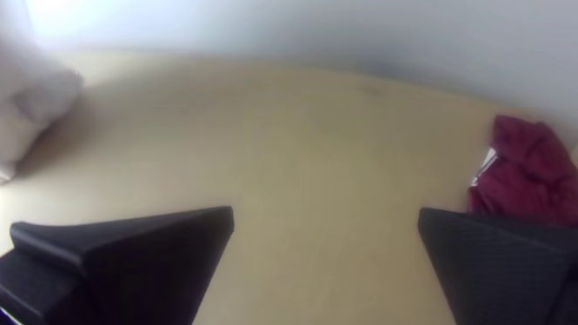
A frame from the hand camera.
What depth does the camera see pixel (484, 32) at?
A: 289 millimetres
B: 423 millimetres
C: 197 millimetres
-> B
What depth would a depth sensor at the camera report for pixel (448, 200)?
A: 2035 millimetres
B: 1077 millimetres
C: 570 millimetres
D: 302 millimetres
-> D
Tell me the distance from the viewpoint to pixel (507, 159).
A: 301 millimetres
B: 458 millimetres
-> A
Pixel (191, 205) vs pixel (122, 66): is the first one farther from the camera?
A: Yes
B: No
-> B
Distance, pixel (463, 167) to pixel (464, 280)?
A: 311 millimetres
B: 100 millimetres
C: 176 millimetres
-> A
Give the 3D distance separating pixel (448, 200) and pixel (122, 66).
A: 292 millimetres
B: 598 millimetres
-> B
